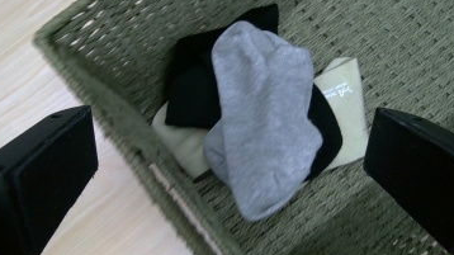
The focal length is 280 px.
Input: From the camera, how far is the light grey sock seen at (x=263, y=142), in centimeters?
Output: The camera is 16.6 centimeters from the light grey sock seen at (x=263, y=142).
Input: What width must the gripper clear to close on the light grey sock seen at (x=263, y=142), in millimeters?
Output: Roughly 64 millimeters.
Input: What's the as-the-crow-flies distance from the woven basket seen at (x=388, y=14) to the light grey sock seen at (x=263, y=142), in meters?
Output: Straight line: 0.200 meters.
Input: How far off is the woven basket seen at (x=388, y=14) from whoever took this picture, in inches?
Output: About 10.2 inches from the camera.
